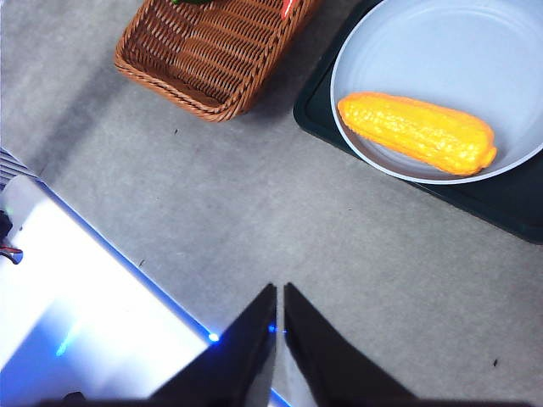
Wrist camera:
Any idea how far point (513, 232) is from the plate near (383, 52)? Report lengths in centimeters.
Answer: Just about 20.7 centimetres.
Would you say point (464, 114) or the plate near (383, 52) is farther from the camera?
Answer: It would be the plate near (383, 52).
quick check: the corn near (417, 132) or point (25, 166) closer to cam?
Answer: That's the corn near (417, 132).
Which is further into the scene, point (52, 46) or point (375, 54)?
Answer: The farther one is point (52, 46).
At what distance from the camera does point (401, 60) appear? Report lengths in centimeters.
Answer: About 37.4 centimetres from the camera.
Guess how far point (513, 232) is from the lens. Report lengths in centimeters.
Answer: Looks like 30.0 centimetres.
